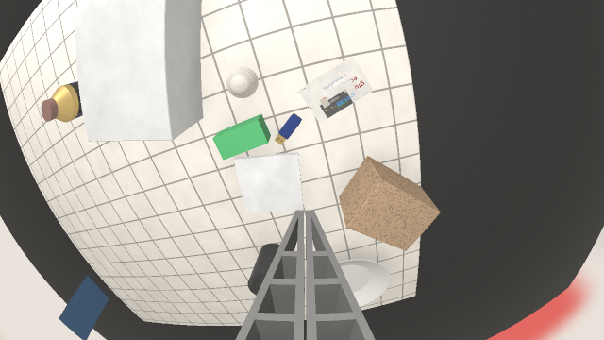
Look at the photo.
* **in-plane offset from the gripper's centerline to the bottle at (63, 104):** left by 12.8 in, up by 2.0 in
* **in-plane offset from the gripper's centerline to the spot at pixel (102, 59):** left by 8.8 in, up by 3.6 in
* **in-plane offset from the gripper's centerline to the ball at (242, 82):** left by 2.8 in, up by 1.4 in
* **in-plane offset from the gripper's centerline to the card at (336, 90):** right by 1.7 in, up by 0.8 in
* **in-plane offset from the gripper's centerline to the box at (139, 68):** left by 6.7 in, up by 2.8 in
